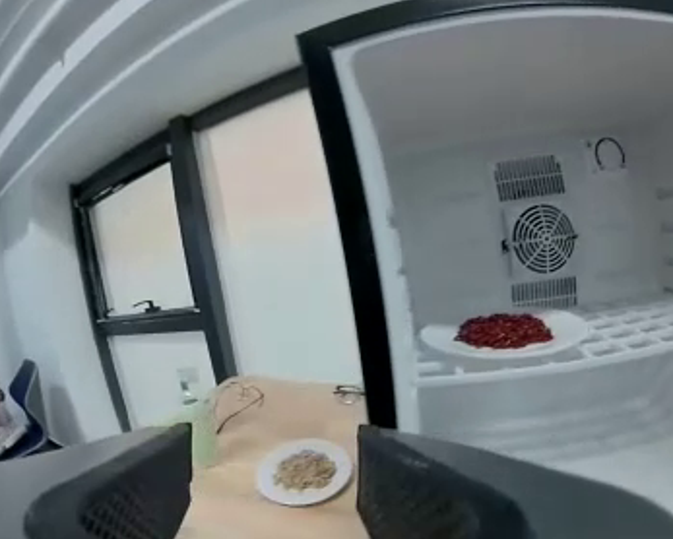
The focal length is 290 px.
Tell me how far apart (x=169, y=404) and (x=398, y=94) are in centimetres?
161.4

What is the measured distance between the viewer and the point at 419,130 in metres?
0.31

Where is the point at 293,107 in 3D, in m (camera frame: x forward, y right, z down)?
(1.014, -0.142, -0.609)

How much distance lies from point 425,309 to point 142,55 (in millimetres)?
1242

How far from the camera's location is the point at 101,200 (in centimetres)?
126.0

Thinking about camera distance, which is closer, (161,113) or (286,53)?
(286,53)

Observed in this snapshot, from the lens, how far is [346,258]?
0.593 feet

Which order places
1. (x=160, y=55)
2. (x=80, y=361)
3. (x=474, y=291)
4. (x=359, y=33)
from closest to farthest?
1. (x=359, y=33)
2. (x=474, y=291)
3. (x=160, y=55)
4. (x=80, y=361)

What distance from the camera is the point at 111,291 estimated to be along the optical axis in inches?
52.15

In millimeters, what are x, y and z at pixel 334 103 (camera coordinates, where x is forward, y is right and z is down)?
(172, 2, -104)

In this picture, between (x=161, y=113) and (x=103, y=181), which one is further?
(x=103, y=181)

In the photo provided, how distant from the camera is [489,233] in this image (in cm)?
34.8

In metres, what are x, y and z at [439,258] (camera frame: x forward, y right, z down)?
(0.364, 0.128, -0.014)

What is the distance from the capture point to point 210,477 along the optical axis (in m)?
0.38

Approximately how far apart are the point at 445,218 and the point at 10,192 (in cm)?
219.3

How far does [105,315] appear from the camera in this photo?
51.96 inches

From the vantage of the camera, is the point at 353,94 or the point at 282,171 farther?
the point at 282,171

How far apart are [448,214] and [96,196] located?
1.70 meters

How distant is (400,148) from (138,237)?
53.53 inches

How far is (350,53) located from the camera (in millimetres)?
166

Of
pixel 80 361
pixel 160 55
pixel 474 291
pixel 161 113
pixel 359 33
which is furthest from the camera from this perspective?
pixel 80 361

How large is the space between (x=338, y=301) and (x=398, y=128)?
0.78 metres

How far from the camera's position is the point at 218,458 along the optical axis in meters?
0.42
